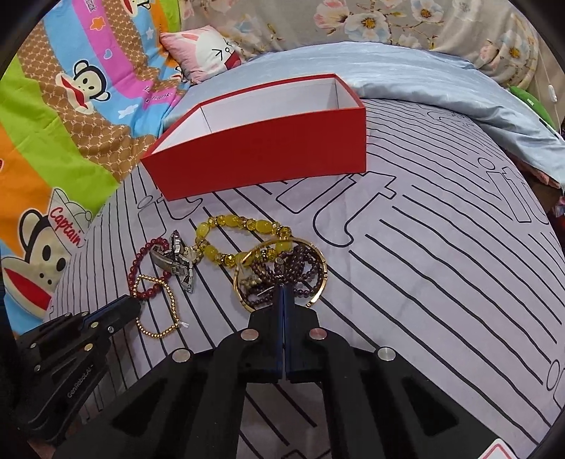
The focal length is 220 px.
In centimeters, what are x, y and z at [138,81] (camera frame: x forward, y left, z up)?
(47.3, 49.4, 53.1)

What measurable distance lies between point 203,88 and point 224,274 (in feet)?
2.310

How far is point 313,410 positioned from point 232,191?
0.201 m

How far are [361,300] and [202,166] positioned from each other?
0.594 ft

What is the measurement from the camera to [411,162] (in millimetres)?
187

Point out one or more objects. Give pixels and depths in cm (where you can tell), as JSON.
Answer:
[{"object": "light blue quilt", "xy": [423, 77], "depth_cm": 32.5}, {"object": "pink pillow", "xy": [208, 53]}]

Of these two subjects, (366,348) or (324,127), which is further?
(324,127)

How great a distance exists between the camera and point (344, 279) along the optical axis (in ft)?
0.443

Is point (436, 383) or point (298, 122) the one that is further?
point (298, 122)

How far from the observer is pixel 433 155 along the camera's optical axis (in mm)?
189

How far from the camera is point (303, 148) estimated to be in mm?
177

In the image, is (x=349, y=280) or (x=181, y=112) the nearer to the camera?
(x=349, y=280)

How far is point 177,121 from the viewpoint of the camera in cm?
25.0

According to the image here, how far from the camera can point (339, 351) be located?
0.066 m

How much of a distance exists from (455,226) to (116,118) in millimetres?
703

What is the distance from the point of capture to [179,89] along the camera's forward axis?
22.71 inches

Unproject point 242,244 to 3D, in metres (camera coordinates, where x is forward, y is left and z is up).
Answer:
(0.172, 0.033, -0.006)

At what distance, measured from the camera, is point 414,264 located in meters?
0.127
